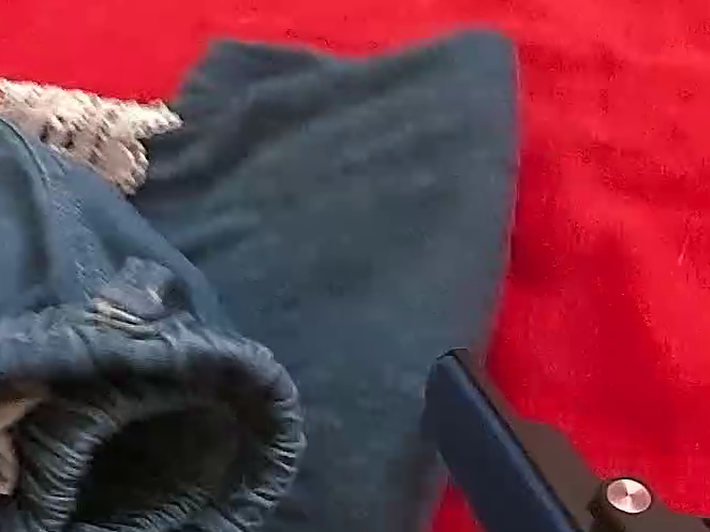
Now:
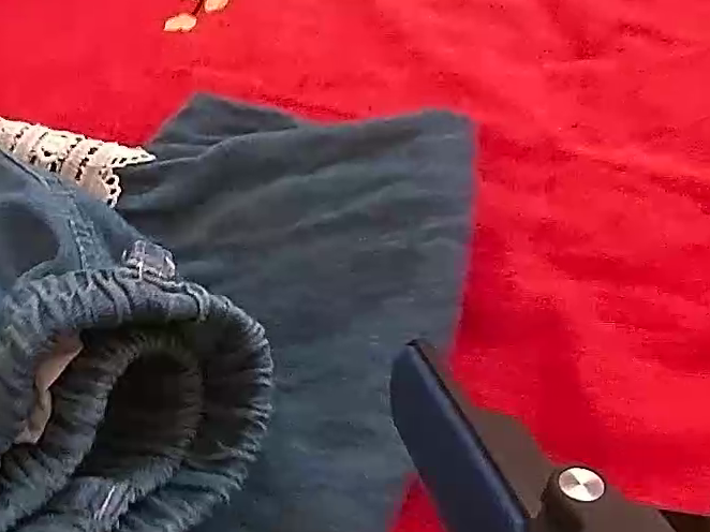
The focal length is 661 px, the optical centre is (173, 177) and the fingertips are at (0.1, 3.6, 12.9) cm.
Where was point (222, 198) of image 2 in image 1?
[251, 152]
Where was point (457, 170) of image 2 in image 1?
[496, 95]
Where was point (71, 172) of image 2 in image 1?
[87, 147]
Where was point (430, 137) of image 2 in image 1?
[464, 63]
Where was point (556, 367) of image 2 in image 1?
[618, 308]
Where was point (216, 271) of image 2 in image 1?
[247, 225]
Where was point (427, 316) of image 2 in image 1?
[470, 261]
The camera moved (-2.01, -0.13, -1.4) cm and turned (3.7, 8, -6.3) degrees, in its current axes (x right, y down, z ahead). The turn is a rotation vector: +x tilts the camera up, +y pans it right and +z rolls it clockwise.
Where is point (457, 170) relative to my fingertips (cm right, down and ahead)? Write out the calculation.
Same point in image 1: (496, 95)
Lens distortion: too large to triangulate
Depth by eye ≈ 16.4 cm
Right of the camera ≈ 7.5 cm
Down from the camera ≈ -0.2 cm
Offset = (right, down, depth) - fingertips = (7.5, -0.2, 16.4) - (0.1, 3.6, 12.9) = (7.4, -3.8, 3.5) cm
If I closed now, would that point be between the fingertips? no
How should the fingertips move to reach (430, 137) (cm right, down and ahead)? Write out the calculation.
Same point in image 1: (464, 63)
Lens distortion: too large to triangulate
Depth by eye ≈ 16.9 cm
Right of the camera ≈ 6.9 cm
Down from the camera ≈ -1.1 cm
Offset = (right, down, depth) - fingertips = (6.9, -1.1, 16.9) - (0.1, 3.6, 12.9) = (6.8, -4.7, 4.0) cm
If I closed now, would that point be between the fingertips? no
